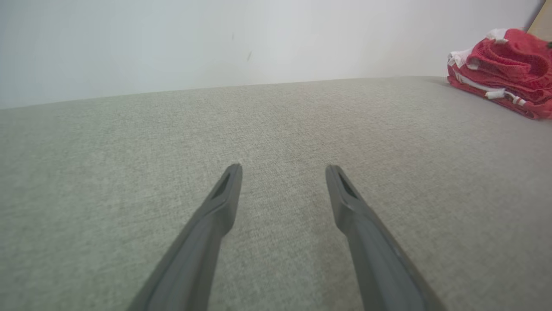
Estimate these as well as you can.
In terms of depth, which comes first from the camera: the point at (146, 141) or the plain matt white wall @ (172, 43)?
The point at (146, 141).
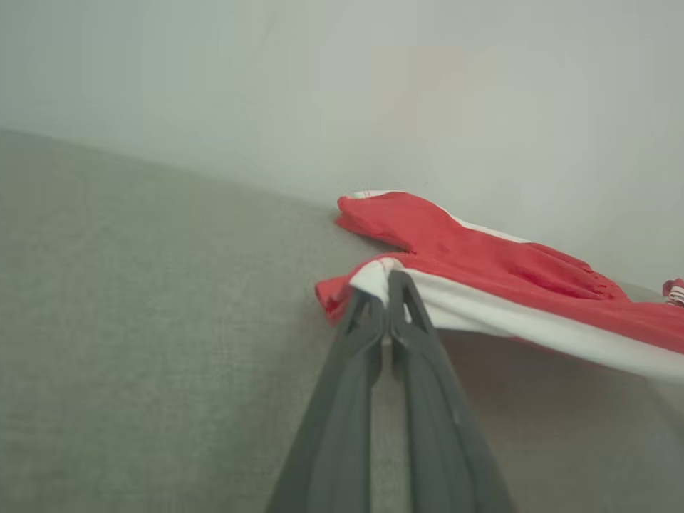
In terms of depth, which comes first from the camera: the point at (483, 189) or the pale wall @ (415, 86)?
The pale wall @ (415, 86).
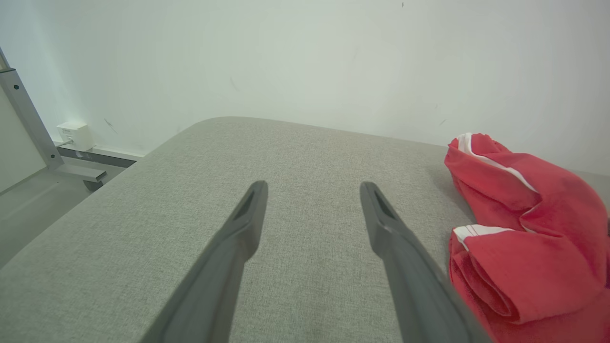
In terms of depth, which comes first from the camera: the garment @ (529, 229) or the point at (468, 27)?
The garment @ (529, 229).
